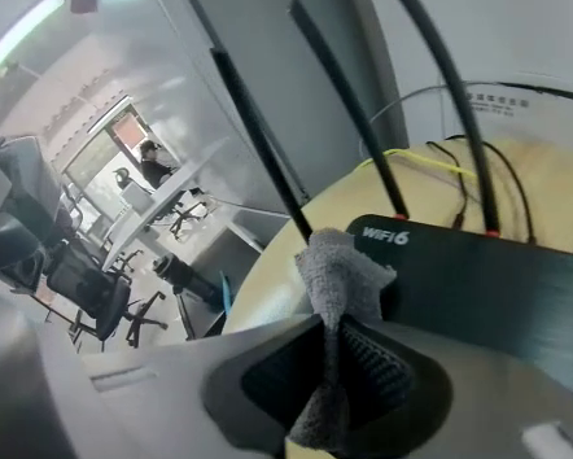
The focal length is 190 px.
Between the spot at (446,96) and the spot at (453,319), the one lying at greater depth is the spot at (446,96).
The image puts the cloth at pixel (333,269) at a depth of 11.2 centimetres.
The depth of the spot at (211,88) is 23.2 centimetres.
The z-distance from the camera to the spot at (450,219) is 16.6 centimetres.
